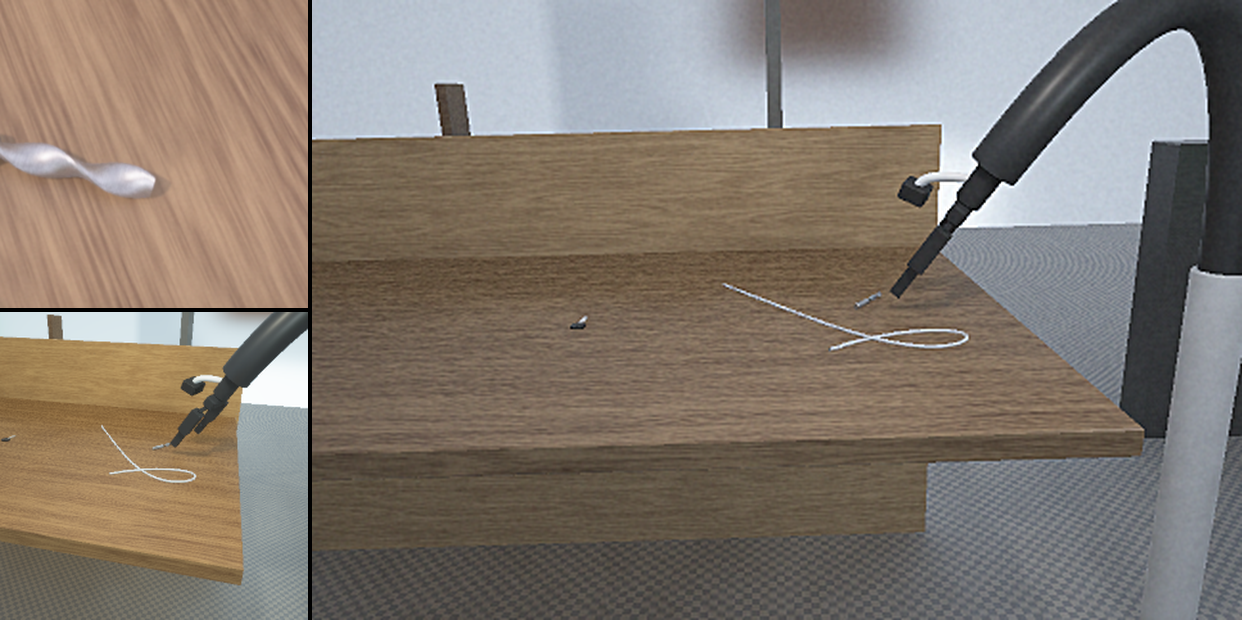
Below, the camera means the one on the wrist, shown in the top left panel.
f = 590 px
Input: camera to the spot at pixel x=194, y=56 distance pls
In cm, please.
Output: It's roughly 17.8 centimetres from the lens.
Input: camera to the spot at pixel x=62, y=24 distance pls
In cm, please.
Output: It's roughly 17.8 centimetres from the lens.
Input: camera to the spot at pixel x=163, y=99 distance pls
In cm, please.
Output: It's roughly 17.2 centimetres from the lens.
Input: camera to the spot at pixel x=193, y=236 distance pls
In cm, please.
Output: It's roughly 15.9 centimetres from the lens.
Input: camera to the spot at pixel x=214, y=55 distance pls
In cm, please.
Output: It's roughly 17.9 centimetres from the lens.
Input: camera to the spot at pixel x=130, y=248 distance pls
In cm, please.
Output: It's roughly 15.6 centimetres from the lens.
